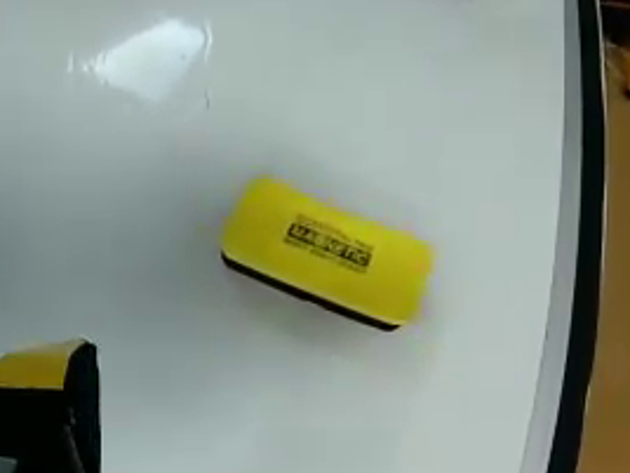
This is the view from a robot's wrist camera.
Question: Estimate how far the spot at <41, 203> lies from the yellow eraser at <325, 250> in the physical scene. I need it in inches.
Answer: 7.1 inches

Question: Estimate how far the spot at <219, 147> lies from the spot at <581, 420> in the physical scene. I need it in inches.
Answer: 11.3 inches

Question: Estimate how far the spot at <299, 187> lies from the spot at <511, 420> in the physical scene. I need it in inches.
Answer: 7.5 inches

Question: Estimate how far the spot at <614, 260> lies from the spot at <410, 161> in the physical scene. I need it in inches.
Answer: 46.9 inches

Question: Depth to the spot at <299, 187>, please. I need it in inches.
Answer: 12.1 inches

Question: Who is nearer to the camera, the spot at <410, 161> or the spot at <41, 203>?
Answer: The spot at <41, 203>

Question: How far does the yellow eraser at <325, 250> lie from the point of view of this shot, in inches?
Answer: 10.4 inches

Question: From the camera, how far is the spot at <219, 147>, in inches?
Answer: 12.2 inches

